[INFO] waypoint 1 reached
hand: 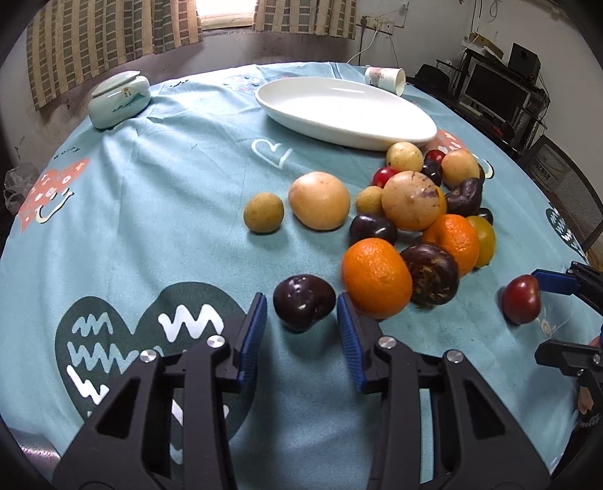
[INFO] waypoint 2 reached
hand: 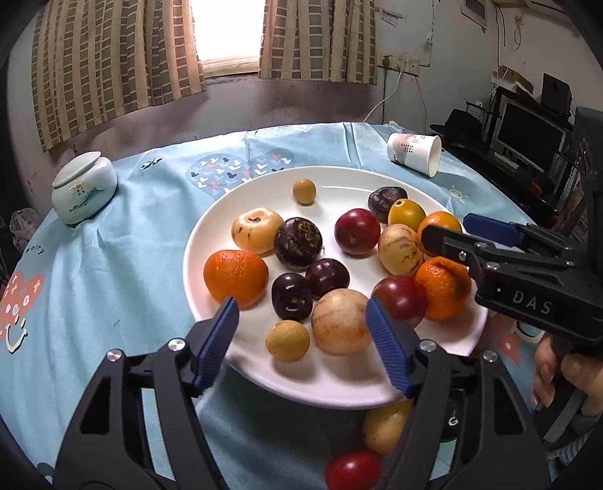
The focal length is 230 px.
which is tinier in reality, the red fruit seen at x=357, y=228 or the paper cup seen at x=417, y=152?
The red fruit.
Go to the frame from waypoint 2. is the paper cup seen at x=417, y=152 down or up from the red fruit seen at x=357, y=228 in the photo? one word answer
Up.
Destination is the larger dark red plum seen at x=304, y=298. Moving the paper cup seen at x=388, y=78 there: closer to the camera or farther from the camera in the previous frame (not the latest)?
Closer.
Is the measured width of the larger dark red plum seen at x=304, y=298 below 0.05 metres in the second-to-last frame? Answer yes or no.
Yes.
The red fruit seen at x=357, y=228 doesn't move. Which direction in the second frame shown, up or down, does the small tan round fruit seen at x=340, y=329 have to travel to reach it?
Up.
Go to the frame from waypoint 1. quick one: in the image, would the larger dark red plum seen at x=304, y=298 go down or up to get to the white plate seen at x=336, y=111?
Up.
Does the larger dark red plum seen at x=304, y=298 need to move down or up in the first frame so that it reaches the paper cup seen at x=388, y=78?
Up.
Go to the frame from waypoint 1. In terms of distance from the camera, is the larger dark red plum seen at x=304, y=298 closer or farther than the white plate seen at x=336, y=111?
Closer.
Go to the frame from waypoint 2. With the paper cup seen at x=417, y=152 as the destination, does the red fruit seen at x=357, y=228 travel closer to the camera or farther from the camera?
Farther.
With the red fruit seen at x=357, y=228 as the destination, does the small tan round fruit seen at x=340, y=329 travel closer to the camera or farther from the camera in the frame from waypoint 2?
Farther.
